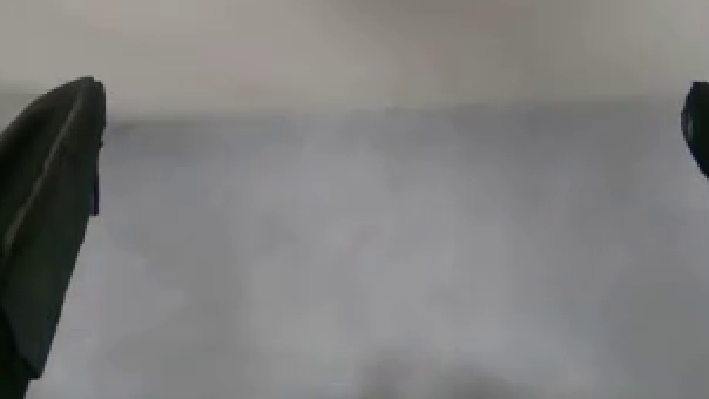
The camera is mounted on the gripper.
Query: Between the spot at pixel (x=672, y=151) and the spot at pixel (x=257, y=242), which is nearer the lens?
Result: The spot at pixel (x=672, y=151).
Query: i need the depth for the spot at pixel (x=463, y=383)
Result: About 27 inches.
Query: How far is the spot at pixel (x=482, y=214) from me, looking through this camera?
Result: About 27 inches.
